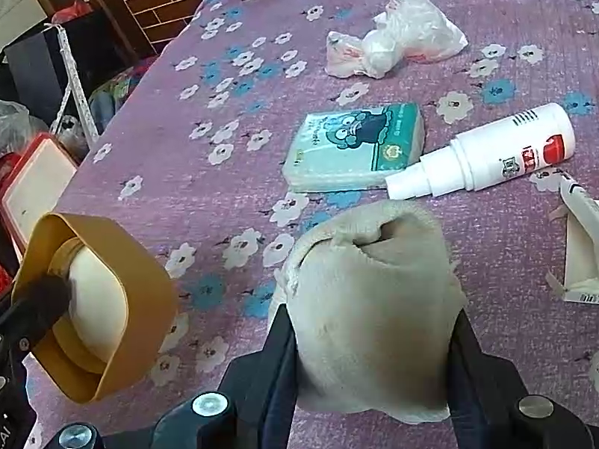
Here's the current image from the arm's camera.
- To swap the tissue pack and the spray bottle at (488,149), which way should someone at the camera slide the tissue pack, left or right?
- right
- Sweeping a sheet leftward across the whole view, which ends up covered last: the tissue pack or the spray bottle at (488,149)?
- the tissue pack
